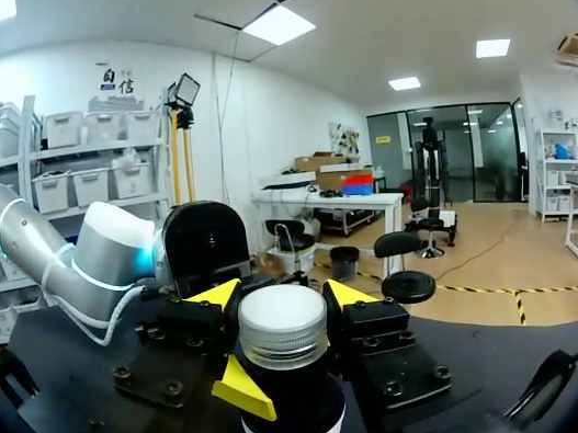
**What's the camera depth reading for the spot at pixel (283, 133) (feet)? Use a full sentence.**
Along the camera's viewing axis, the spot at pixel (283, 133) is 9.7 feet out.

**What depth would a depth sensor at the camera report for the spot at pixel (293, 204) (feet)? Use a full sentence.**
The distance between the camera and the spot at pixel (293, 204) comes out to 6.8 feet.

**depth of the spot at pixel (351, 65)
Use feet. Use a full sentence.**
The spot at pixel (351, 65) appears at a camera distance of 9.0 feet.

**Looking at this photo, what's the depth of the spot at pixel (305, 16) (feet)? Use a full sentence.**
The range from the camera to the spot at pixel (305, 16) is 5.4 feet.

**Hey, which is nearer the camera, the spot at pixel (335, 257) or the cap located at (282, 329)? Use a full sentence.**
Weighing the spot at pixel (335, 257) against the cap located at (282, 329) for camera distance, the nearer is the cap located at (282, 329).

**What's the depth to the spot at pixel (204, 109) (feet)? Use a full sentence.**
The spot at pixel (204, 109) lies at roughly 7.0 feet from the camera.

**Kindly provide the distance between the spot at pixel (283, 133) and the spot at pixel (204, 109). Use feet. Reply in plain English.**
Straight-line distance, the spot at pixel (283, 133) to the spot at pixel (204, 109): 3.8 feet.

